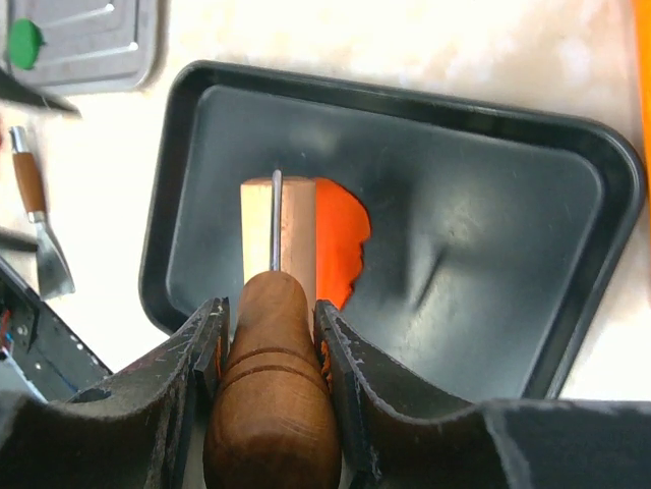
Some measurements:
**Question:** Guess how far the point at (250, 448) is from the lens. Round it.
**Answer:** Its depth is about 8 centimetres.

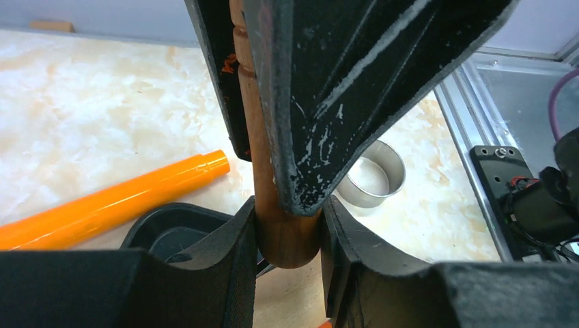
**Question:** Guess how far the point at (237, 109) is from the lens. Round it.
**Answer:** Its depth is about 10 centimetres.

